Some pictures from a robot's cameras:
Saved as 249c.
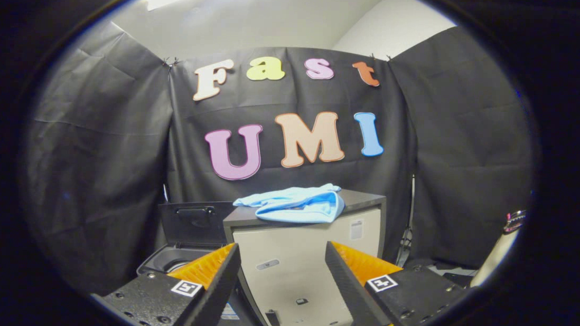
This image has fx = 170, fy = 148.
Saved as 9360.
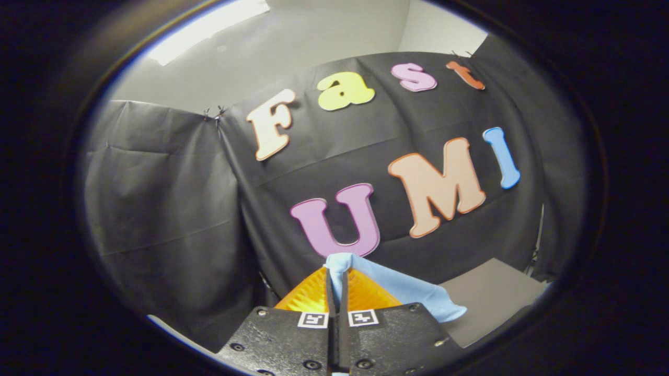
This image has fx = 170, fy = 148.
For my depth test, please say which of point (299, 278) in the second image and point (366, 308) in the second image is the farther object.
point (299, 278) in the second image

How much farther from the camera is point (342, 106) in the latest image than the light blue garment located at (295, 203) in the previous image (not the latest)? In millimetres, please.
178

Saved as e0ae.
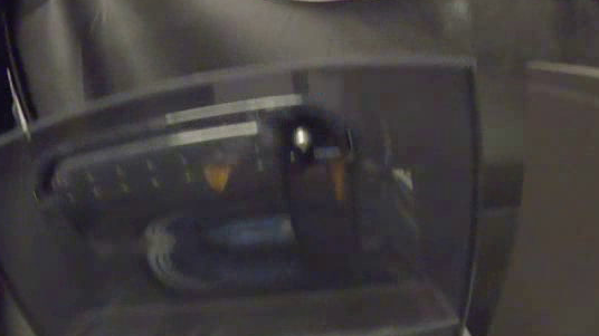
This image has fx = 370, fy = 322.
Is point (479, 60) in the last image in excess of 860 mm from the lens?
no

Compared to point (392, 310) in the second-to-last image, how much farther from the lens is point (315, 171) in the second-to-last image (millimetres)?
489

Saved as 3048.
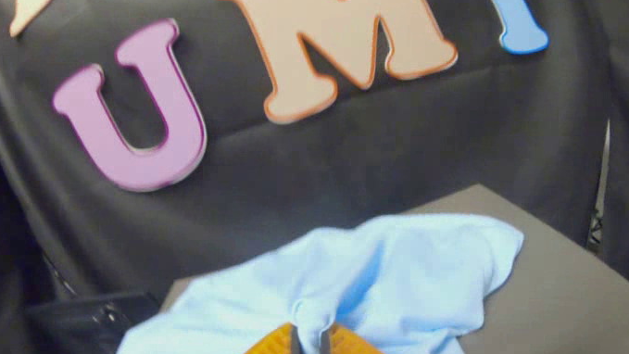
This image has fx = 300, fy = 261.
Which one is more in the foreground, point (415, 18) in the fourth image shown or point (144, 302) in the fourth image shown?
point (144, 302) in the fourth image shown

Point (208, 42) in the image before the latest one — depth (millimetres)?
363

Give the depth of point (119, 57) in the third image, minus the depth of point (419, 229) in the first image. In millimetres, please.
-532

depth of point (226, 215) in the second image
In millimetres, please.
545

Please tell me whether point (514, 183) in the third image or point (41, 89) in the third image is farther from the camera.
point (514, 183) in the third image

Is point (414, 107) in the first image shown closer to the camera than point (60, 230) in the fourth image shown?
no

